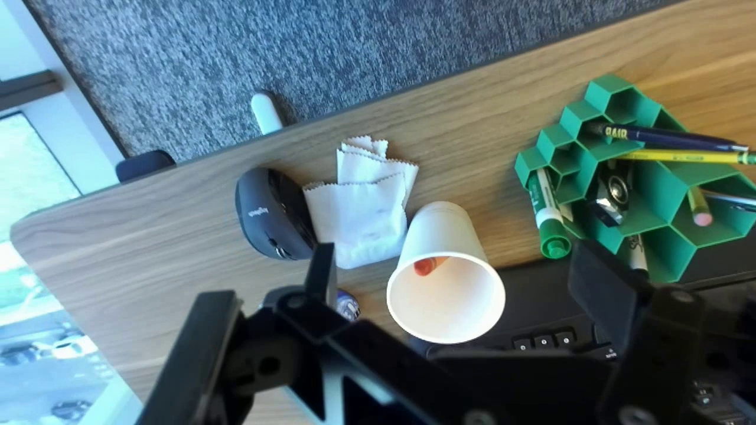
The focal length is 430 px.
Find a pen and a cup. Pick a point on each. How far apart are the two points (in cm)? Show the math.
Pen: at (537, 198), depth ≈ 32.5 cm
Cup: at (439, 231), depth ≈ 34.7 cm
Offset in the image plane ≈ 7.5 cm
Depth offset = 34.7 - 32.5 = 2.2 cm
Straight-line distance = √(offset in the image plane² + depth offset²) = √(7.5² + 2.2²) = 7.8 cm
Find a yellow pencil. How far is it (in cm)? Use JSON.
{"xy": [678, 155], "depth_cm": 27.7}
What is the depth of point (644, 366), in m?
0.08
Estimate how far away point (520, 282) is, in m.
0.42
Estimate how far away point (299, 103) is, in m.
1.15
